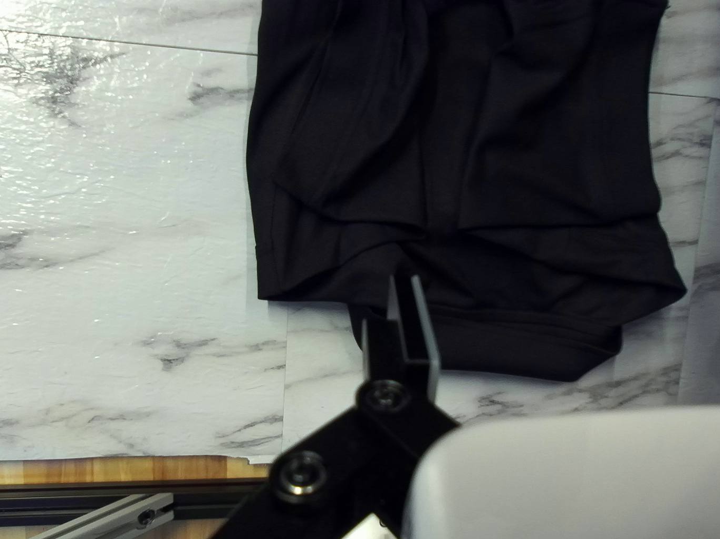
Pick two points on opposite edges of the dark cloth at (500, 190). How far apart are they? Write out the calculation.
Real size ≈ 27.8 cm
Edges: (250, 190), (658, 190)
Size in the image = 658 - 250 = 408 px
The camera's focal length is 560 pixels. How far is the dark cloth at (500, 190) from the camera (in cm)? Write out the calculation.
Depth = focal length · real size / size in the image = 560 · 27.8 / 408 = 38.2 cm
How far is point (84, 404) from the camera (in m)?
0.372
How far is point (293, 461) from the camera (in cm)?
9.6
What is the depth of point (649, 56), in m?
0.380
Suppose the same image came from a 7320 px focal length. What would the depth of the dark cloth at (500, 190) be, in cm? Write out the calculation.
Depth = focal length · real size / size in the image = 7320 · 27.8 / 408 = 498.8 cm
